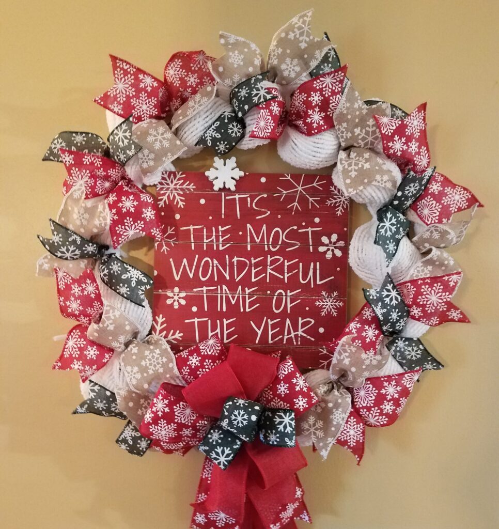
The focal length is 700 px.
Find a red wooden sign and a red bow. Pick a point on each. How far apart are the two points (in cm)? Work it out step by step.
Red wooden sign: pixel (252, 262), depth ≈ 99.6 cm
Red bow: pixel (302, 107), depth ≈ 94.1 cm
Difference across the image ≈ 22.0 cm
Depth difference = 99.6 - 94.1 = 5.5 cm
Distance = sqrt(difference across the image^2 + depth difference^2) = sqrt(22.0^2 + 5.5^2) = 22.7 cm
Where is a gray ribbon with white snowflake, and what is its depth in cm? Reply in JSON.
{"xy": [247, 430], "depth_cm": 91.5}
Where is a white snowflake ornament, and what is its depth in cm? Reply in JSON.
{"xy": [224, 173], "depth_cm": 98.6}
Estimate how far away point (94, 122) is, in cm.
103.3
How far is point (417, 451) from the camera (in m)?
1.04
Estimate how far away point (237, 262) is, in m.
1.00
